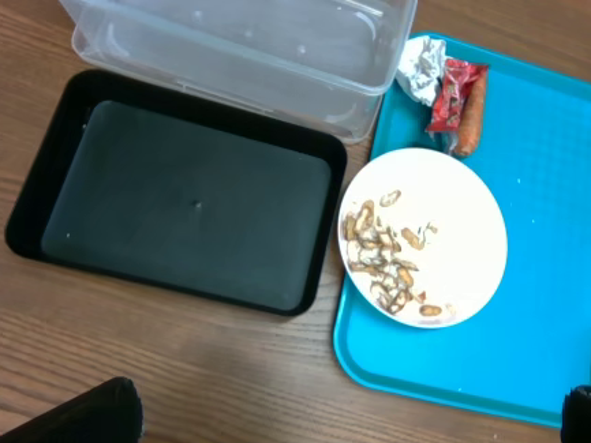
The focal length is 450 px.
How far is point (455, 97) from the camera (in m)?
0.468
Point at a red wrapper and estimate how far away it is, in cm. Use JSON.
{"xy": [463, 72], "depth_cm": 50.7}
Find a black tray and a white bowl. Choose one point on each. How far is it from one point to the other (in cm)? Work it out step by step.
Black tray: at (178, 205), depth ≈ 43.8 cm
White bowl: at (448, 199), depth ≈ 47.6 cm
Gap across the image ≈ 27.5 cm
Depth gap = 47.6 - 43.8 = 3.8 cm
Total distance = √(gap across the image² + depth gap²) = √(27.5² + 3.8²) = 27.8 cm
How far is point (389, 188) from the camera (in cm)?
46.1
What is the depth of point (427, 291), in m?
0.451
